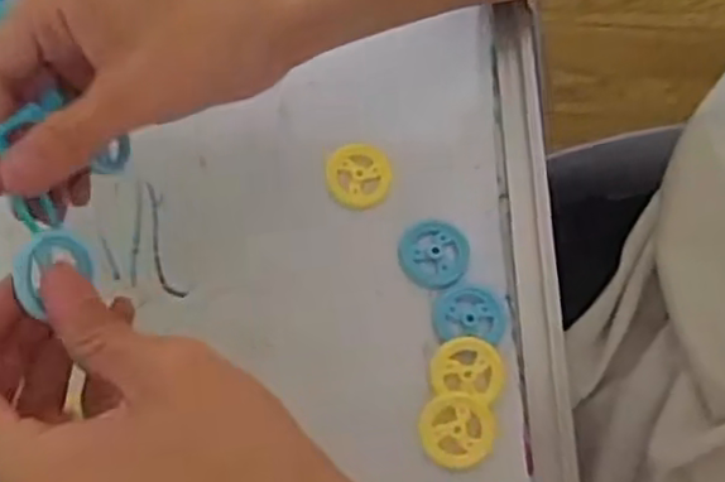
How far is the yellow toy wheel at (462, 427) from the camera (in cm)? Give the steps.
Edges: (417, 428), (496, 428)
Real size: about 3.2 cm
Size in the image = 496 - 417 = 79 px
Focal length: about 800 px
Depth = focal length * real size / size in the image = 800 * 3.2 / 79 = 32.4 cm
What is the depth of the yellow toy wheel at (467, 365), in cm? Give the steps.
Edges: (428, 369), (506, 369)
Real size: about 3.2 cm
Size in the image = 506 - 428 = 78 px
Depth = focal length * real size / size in the image = 800 * 3.2 / 78 = 32.8 cm
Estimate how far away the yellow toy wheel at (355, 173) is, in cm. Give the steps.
Edges: (325, 177), (393, 177)
Real size: about 3.1 cm
Size in the image = 393 - 325 = 68 px
Depth = focal length * real size / size in the image = 800 * 3.1 / 68 = 36.5 cm
